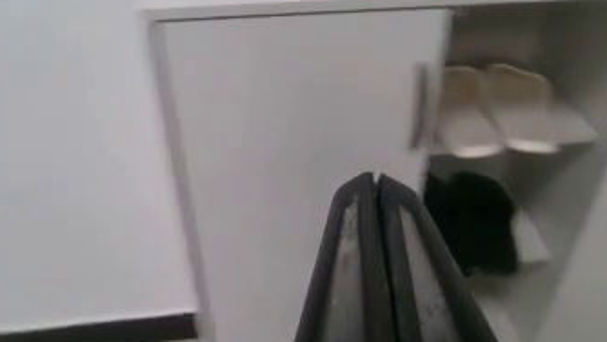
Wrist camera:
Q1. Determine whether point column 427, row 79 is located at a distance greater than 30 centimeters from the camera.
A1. yes

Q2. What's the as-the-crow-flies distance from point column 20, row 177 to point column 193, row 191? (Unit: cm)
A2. roughly 40.2 centimeters

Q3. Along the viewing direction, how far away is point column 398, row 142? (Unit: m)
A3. roughly 0.538 meters

